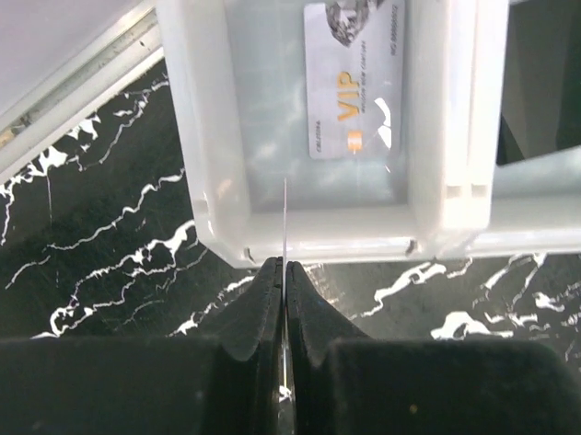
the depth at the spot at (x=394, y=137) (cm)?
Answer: 23.9 centimetres, roughly.
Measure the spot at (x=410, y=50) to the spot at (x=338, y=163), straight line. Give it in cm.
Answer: I'd say 7.4 centimetres.
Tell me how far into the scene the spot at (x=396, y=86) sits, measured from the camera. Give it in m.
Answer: It's about 0.228 metres away.
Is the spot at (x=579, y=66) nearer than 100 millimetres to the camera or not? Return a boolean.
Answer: False
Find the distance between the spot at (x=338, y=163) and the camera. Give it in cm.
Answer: It's about 24.8 centimetres away.
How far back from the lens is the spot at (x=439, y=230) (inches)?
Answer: The spot at (x=439, y=230) sits about 7.2 inches away.
